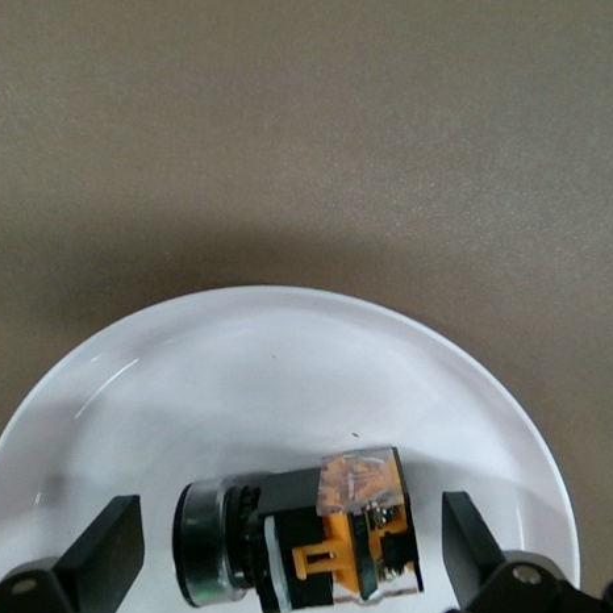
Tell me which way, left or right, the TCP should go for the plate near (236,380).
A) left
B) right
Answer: A) left
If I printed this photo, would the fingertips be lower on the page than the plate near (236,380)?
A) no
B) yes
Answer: B) yes
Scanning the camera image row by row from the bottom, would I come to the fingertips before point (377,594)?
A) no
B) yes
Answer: A) no
